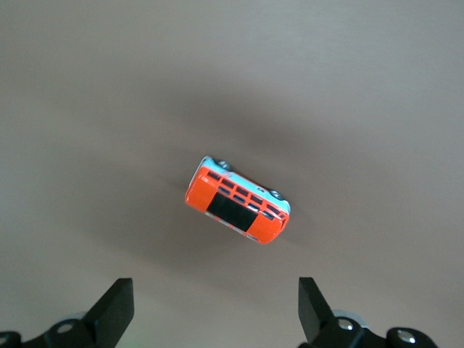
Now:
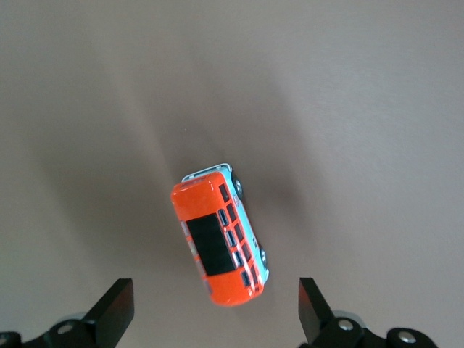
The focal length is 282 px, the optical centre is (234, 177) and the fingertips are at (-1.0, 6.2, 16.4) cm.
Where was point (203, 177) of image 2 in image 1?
[195, 177]
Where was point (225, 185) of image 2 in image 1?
[211, 171]
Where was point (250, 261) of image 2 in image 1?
[263, 203]
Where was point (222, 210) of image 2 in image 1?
[220, 186]
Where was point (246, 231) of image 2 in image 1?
[248, 187]
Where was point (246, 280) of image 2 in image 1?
[269, 215]
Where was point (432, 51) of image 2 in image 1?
out of view
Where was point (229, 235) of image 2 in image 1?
[236, 197]
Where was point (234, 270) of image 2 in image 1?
[256, 215]
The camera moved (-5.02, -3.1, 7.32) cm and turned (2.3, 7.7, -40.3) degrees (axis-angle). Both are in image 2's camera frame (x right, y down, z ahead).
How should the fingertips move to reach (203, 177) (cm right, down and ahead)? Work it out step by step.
In image 1: (195, 177)
Lens distortion: small
Without the rotation = (195, 177) rotated by (-2.3, -7.7, 40.3) degrees = (164, 149)
Shift in x = 164 - 203 = -39 px
Pixels from centre = 164 - 234 = -70 px
Depth = (focal length * move right - pixels from centre * move ahead) / shift = (282 * (-5.02) - (-70) * 7.32) / (-39) = (-1415.64 - (-512.4)) / (-39) = -903.24 / (-39) = 23.2 cm
Right of the camera = (x - centre x) * depth / focal length = (203 - 234) * 23.2 / 282 = -2.6 cm
Down from the camera = (y - centre y) * depth / focal length = (177 - 177) * 23.2 / 282 = 0.0 cm
Offset = (right, down, depth) - fingertips = (-2.6, 0.0, 23.2) - (-1.0, 6.2, 16.4) = (-1.6, -6.2, 6.8) cm
Between the fingers? no
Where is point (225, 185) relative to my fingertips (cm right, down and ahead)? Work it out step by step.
In image 1: (211, 171)
Lens distortion: small
Without the rotation = (211, 171) rotated by (-2.3, -7.7, 40.3) degrees = (181, 155)
Shift in x = 181 - 225 = -44 px
Pixels from centre = 181 - 234 = -53 px
Depth = (focal length * move right - pixels from centre * move ahead) / shift = (282 * (-5.02) - (-53) * 7.32) / (-44) = (-1415.64 - (-387.96)) / (-44) = -1027.68 / (-44) = 23.4 cm
Right of the camera = (x - centre x) * depth / focal length = (225 - 234) * 23.4 / 282 = -0.7 cm
Down from the camera = (y - centre y) * depth / focal length = (185 - 177) * 23.4 / 282 = 0.7 cm
Offset = (right, down, depth) - fingertips = (-0.7, 0.7, 23.4) - (-1.0, 6.2, 16.4) = (0.3, -5.5, 7.0) cm
Between the fingers? no
